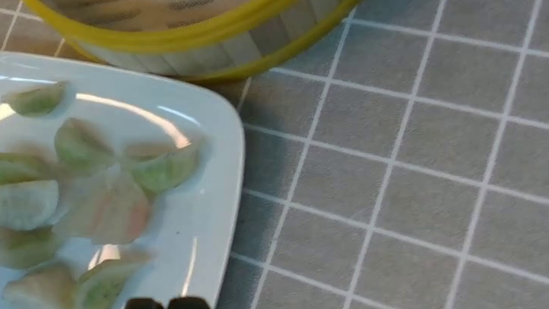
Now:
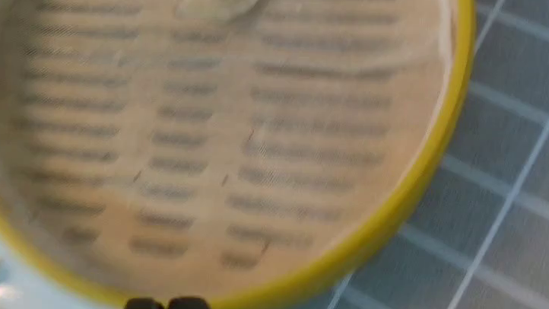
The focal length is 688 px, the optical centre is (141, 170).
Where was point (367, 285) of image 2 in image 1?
[369, 12]
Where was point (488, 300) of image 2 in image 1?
out of view
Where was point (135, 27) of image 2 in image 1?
out of view
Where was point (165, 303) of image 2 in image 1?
on the gripper
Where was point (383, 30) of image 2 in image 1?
out of view
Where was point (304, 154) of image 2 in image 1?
out of view
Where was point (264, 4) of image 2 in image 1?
out of view
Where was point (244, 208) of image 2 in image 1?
out of view
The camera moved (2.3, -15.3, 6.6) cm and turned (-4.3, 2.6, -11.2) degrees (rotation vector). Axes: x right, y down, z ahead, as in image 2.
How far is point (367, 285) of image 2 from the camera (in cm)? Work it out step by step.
Same point in image 1: (369, 12)
Lens distortion: small
Corrected for the turn = (369, 12) rotated by (4.3, -2.6, 11.2) degrees = (370, 5)
Disparity in y = 5 - 285 = -280 px
Pixels from centre = 5 - 170 = -165 px
Depth = (focal length * move down - pixels from centre * move ahead) / disparity = (688 * (-15.3) - (-165) * 6.6) / (-280) = (-10526.4 - (-1089)) / (-280) = -9437.4 / (-280) = 33.7 cm
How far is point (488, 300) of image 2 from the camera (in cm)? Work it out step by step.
Same point in image 1: out of view, so can't triangulate
Depth: about 32.4 cm
